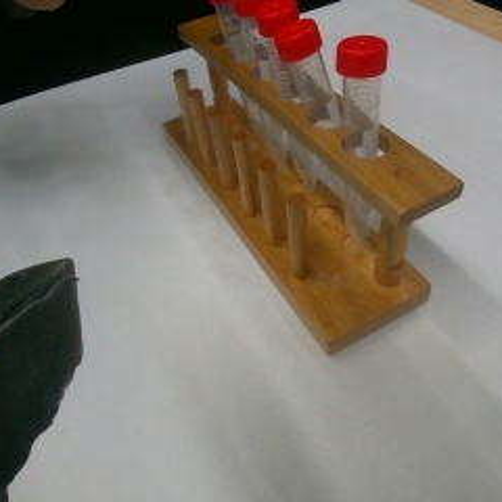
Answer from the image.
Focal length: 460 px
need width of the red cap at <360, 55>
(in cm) The red cap at <360, 55>: about 2.0 centimeters.
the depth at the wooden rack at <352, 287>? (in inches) Approximately 9.7 inches.
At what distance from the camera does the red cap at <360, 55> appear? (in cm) About 18.2 centimeters from the camera.
